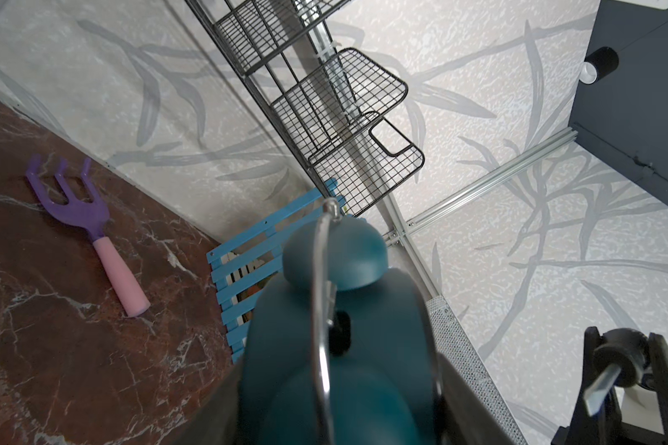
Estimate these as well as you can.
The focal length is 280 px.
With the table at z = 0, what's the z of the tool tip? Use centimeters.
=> 30.4 centimetres
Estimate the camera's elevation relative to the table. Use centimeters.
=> 33.8 centimetres
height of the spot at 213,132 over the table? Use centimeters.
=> 14.7 centimetres
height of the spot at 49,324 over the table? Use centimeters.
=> 0.0 centimetres
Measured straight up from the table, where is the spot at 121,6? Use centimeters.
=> 17.5 centimetres
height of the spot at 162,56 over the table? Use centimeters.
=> 17.1 centimetres
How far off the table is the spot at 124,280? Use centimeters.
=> 2.0 centimetres
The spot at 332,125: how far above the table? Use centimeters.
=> 33.8 centimetres
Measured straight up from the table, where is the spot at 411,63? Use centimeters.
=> 52.5 centimetres
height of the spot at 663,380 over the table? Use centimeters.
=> 43.9 centimetres
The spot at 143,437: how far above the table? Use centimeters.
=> 0.0 centimetres
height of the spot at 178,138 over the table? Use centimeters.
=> 9.5 centimetres
